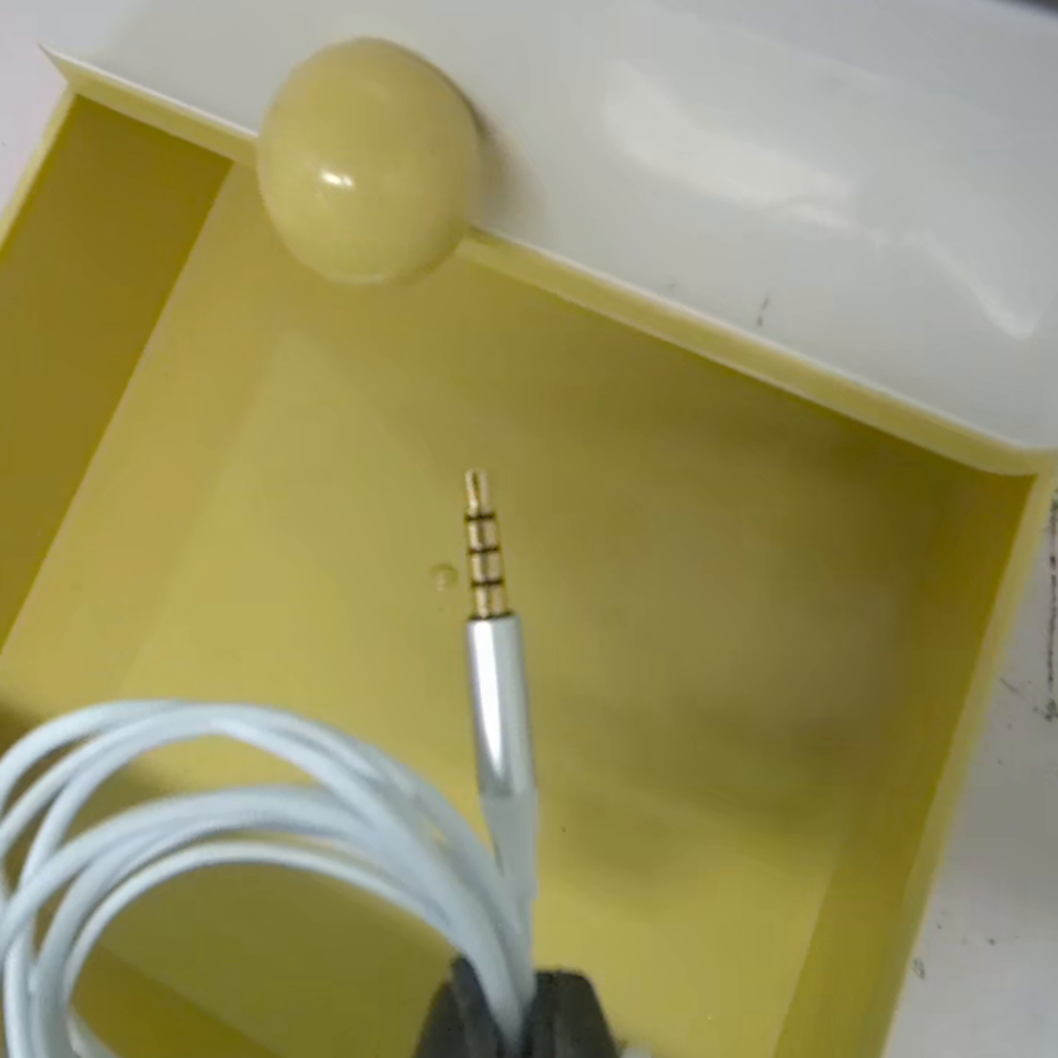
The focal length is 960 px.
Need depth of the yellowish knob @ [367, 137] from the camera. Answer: 113 millimetres
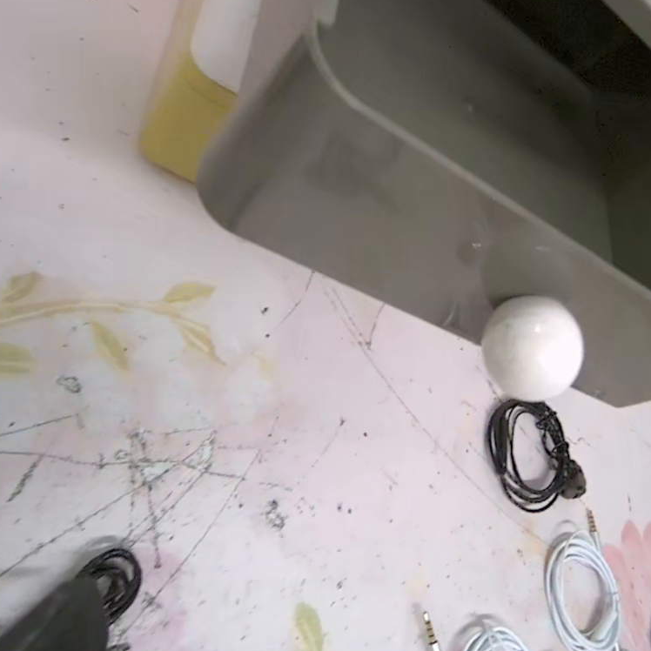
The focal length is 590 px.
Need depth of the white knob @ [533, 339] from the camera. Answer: 163 millimetres
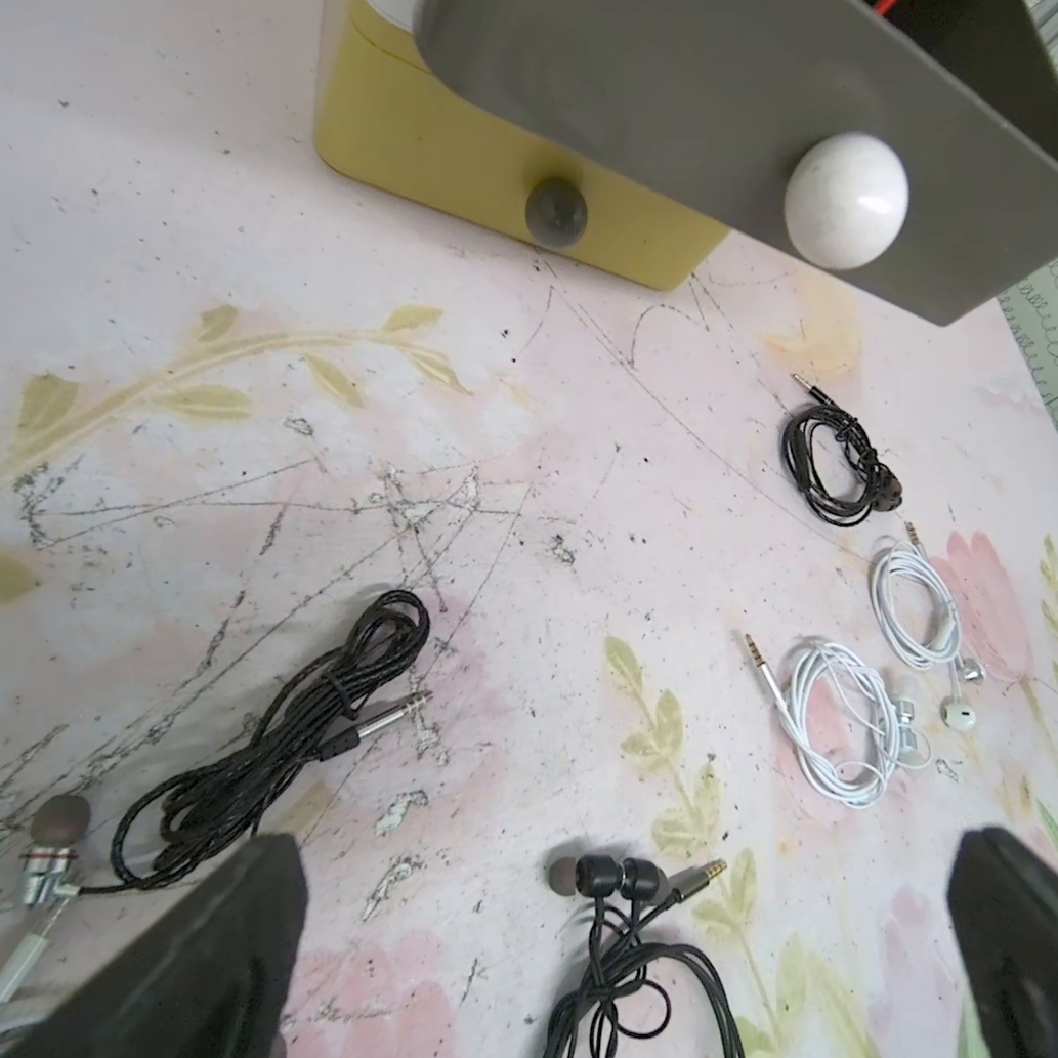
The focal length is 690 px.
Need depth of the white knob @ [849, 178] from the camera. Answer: 159 millimetres
